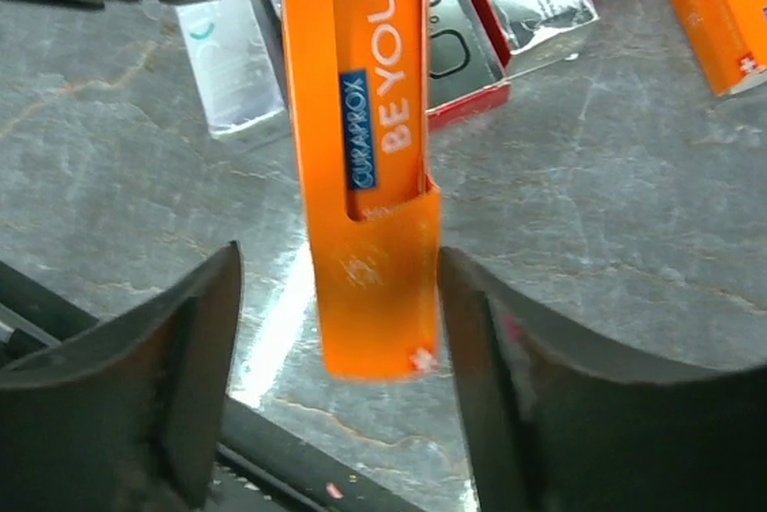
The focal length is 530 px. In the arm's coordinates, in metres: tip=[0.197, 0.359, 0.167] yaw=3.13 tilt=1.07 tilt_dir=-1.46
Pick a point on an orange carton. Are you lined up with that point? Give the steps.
Orange carton: pixel (354, 11)
Where the gripper would land if it went straight down: (340, 260)
Offset right in the image ≈ 0.011 m
Offset up in the image ≈ 0.055 m
Image right, in the arm's axes = (cos(yaw), sin(yaw)) = (cos(3.13), sin(3.13)) = (-1.000, 0.012)
Image up, in the arm's axes = (-sin(yaw), cos(yaw)) = (-0.012, -1.000)
Move = offset right × image right + offset up × image up = 0.011 × (-1.000, 0.012) + 0.055 × (-0.012, -1.000) = (-0.012, -0.055) m
New position = tip + move = (0.197, 0.359) + (-0.012, -0.055) = (0.185, 0.304) m
Length of the move = √((-0.012)² + (-0.055)²) = 0.056 m
Lined up (within 0.02 m)? 0.056 ≥ 0.02, so no
